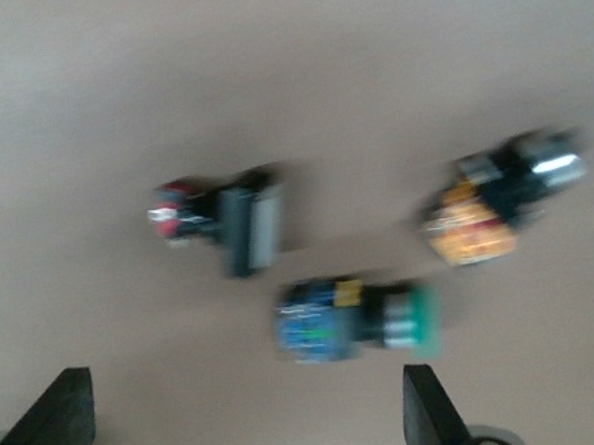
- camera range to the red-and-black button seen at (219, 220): 27.0 cm
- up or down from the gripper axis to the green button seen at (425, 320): down
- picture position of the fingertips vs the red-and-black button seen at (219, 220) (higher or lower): lower
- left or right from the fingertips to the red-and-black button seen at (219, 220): left
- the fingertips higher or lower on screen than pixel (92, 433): higher
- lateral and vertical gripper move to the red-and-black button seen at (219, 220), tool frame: left 2.1 cm, then up 2.8 cm
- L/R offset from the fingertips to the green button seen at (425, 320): right 8.4 cm
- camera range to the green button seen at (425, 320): 26.8 cm
